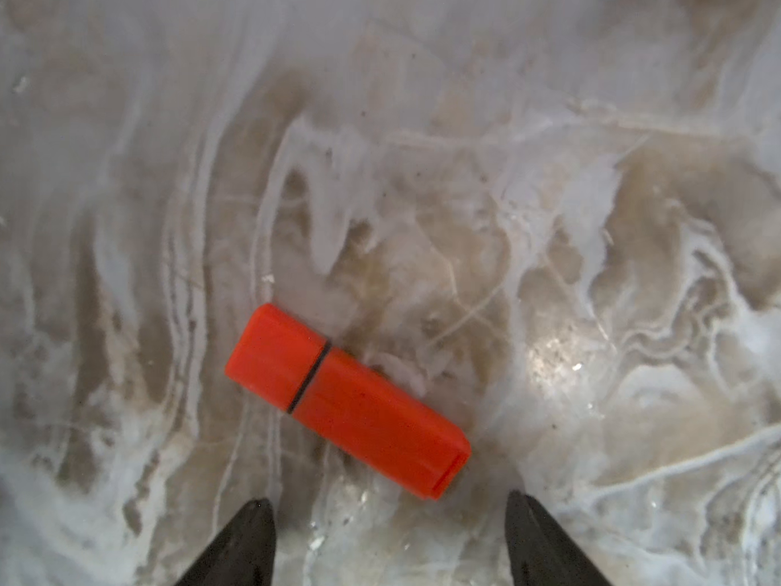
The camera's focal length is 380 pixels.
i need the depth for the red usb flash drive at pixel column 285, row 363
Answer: Approx. 8.0 cm
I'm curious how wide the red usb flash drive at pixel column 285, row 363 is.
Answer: Approx. 1.7 cm
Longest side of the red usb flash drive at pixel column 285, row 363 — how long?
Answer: Approx. 5.3 cm
